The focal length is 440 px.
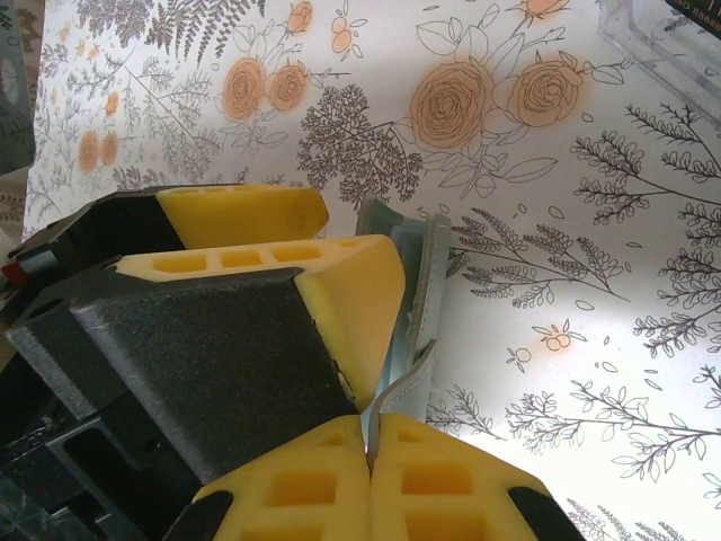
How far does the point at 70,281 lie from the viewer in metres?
0.084

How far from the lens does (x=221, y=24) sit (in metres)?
0.294

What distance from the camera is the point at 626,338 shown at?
0.511ft

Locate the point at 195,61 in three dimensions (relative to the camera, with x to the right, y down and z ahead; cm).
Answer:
(-12.0, -14.8, 31.0)

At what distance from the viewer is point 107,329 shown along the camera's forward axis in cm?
7.1

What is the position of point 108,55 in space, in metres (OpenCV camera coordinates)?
(-0.226, -0.189, 0.385)

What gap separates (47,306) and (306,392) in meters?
0.049

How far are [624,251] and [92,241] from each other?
179 millimetres

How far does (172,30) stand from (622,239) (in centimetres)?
33.6

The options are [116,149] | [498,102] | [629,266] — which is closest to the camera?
[629,266]

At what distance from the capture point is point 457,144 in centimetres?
19.5

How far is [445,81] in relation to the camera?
0.652ft

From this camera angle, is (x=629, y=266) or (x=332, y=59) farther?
(x=332, y=59)

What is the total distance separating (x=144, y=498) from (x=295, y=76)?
0.745 ft

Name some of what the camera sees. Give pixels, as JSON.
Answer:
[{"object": "card holder", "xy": [419, 283]}]

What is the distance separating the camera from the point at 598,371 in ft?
0.527

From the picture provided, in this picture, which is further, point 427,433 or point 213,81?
point 213,81

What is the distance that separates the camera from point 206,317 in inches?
2.99
